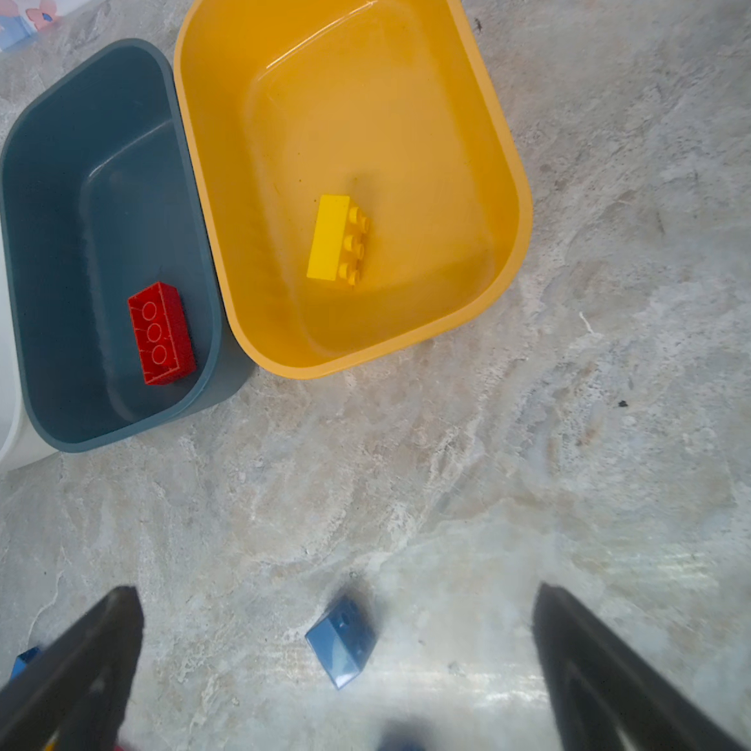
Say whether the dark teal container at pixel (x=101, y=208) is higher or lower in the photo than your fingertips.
Higher.
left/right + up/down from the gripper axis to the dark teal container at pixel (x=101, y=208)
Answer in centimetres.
19.7 centimetres to the left, 3.1 centimetres up.
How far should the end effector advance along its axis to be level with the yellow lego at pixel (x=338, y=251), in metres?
~0.194 metres.
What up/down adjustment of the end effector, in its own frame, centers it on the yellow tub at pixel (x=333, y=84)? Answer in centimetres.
11.4 centimetres up.
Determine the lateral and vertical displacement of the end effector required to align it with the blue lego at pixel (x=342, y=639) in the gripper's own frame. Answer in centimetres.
0.4 centimetres to the right, 14.9 centimetres down.
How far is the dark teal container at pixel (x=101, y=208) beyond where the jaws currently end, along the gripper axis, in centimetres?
~32.6 centimetres.
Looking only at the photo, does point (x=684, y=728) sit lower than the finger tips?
Yes.
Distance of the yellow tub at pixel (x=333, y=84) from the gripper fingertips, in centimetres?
~31.0 centimetres.
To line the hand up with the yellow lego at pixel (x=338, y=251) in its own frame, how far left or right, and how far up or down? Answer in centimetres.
0.2 centimetres to the right, 2.7 centimetres up.
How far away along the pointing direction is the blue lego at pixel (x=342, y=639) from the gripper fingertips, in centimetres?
~8.9 centimetres.
